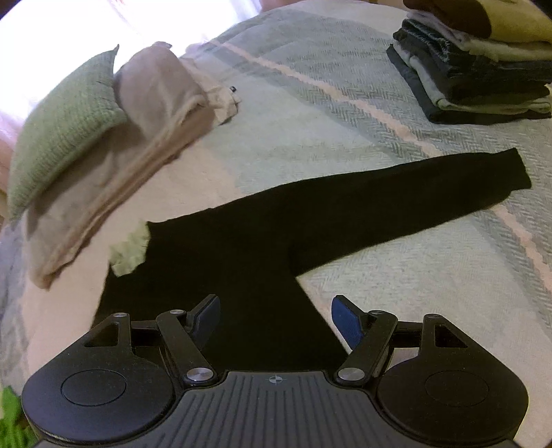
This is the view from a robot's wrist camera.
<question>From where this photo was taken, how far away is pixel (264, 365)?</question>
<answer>I'd say 27.2 cm.</answer>
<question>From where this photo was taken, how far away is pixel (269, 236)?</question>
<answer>I'd say 34.3 cm.</answer>
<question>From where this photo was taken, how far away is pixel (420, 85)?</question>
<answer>I'd say 34.9 cm.</answer>
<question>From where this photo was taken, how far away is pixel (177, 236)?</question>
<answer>I'd say 39.4 cm.</answer>
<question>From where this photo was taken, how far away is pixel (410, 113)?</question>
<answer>I'd say 34.8 cm.</answer>
